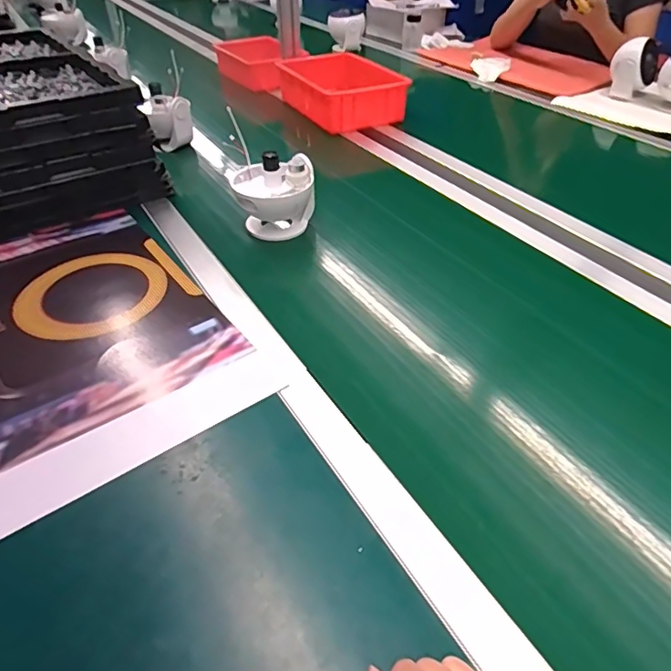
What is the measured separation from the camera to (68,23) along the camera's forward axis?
170.3 centimetres

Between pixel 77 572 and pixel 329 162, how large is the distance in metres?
0.979

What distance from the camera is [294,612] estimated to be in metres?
0.371

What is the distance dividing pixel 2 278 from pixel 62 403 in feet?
0.882

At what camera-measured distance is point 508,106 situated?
1640 millimetres

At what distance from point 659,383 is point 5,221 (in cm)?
110.0

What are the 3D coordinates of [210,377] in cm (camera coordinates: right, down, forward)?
(-13.2, 4.5, 54.8)

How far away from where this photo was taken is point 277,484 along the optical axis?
45.0 centimetres

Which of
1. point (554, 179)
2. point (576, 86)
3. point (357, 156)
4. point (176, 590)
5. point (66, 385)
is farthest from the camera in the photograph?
point (554, 179)

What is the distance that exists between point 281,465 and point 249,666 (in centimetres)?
15.6

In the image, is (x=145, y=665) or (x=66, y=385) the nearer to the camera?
(x=145, y=665)

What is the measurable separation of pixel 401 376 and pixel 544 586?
0.756ft

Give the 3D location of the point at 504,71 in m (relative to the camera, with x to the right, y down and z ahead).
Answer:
(0.475, -0.741, 1.406)

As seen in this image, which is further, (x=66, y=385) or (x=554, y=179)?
(x=554, y=179)

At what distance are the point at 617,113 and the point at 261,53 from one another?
0.931 m

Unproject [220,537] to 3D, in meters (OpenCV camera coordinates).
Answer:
(-0.092, 0.161, 0.417)

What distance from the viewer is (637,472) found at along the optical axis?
0.912m

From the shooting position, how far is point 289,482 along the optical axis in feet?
1.482

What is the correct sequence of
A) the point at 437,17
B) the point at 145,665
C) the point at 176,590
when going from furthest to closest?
the point at 437,17 → the point at 176,590 → the point at 145,665

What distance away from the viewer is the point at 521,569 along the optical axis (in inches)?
15.54

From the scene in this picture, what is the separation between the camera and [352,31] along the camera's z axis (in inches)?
63.86

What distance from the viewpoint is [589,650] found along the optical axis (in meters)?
0.364

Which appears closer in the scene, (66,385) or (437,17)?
(66,385)
